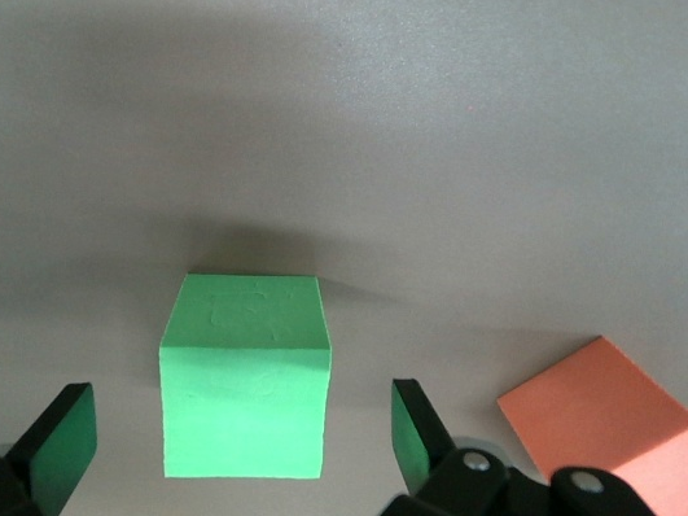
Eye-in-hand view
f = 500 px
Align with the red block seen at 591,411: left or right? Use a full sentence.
To center on the red block seen at 591,411, the arm must translate right.

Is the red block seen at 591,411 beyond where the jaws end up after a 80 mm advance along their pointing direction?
No

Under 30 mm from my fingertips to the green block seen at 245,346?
Yes

